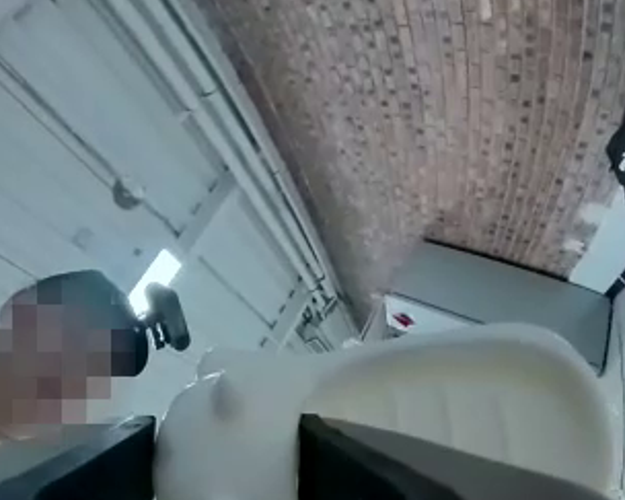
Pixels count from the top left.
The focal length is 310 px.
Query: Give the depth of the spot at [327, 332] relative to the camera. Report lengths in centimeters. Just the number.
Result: 389
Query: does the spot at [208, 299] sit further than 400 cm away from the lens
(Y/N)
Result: N
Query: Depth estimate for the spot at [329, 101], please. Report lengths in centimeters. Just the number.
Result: 178
